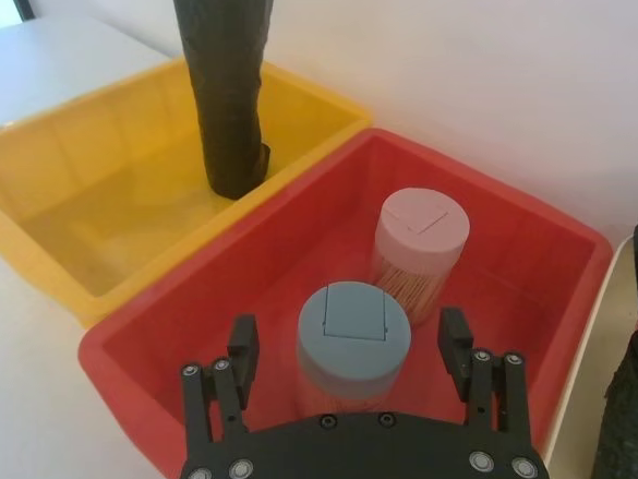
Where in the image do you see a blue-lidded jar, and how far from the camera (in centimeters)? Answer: 353,367, 16.9 cm
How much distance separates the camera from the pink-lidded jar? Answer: 21.7 cm
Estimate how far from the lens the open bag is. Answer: I can't see the open bag here.
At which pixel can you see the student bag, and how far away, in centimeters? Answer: No student bag in view, so I can't say.
